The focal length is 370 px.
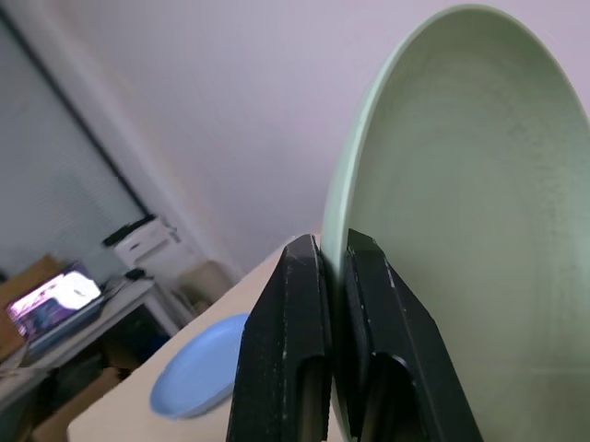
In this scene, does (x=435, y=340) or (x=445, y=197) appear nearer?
(x=435, y=340)

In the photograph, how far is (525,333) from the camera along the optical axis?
16.4 cm

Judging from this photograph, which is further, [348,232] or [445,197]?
[445,197]

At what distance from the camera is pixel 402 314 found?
2.57 inches

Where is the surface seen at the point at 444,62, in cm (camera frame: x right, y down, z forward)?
(5.3, -5.5, 12.5)

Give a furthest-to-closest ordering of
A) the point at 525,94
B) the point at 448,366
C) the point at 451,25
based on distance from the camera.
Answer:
1. the point at 525,94
2. the point at 451,25
3. the point at 448,366

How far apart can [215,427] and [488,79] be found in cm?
44.5

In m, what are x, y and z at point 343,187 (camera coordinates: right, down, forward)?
(0.012, -0.007, 0.081)

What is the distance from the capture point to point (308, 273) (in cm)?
7.1

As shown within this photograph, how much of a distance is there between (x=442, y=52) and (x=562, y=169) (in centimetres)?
10.5

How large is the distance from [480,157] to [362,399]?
127 millimetres

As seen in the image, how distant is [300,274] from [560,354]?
160 mm

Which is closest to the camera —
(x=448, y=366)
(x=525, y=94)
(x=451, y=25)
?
(x=448, y=366)

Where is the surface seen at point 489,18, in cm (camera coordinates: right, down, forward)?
(6.7, -6.8, 12.2)

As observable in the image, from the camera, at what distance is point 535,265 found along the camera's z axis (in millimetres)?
173

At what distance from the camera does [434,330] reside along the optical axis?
0.065m

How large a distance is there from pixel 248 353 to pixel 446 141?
4.57 inches

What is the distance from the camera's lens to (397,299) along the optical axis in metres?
0.067

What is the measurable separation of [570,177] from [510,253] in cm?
5.3

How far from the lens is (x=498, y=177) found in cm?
16.2

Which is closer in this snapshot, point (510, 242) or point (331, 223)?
point (331, 223)

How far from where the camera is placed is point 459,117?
0.469 ft

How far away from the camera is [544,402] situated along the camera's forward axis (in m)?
0.149
